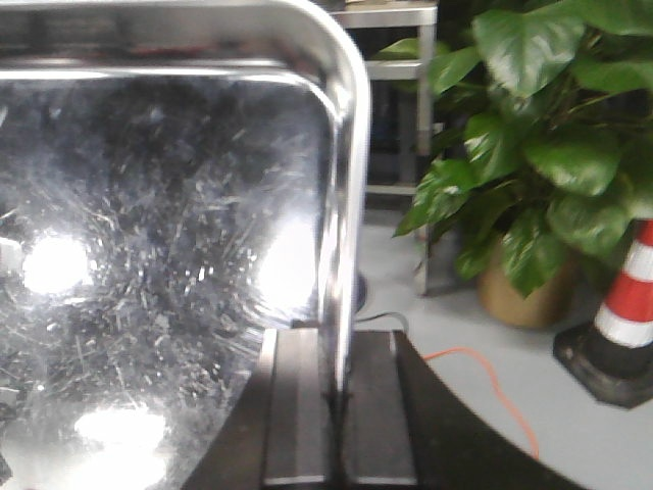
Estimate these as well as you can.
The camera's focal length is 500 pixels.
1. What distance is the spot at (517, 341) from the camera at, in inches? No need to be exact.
58 inches
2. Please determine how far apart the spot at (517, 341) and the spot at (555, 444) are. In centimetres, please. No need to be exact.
33 centimetres
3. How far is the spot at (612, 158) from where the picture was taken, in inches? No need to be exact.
39 inches
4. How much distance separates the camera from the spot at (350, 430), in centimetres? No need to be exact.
9 centimetres
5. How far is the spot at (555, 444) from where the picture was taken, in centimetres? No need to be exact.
120 centimetres
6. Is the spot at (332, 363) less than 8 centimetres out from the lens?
no
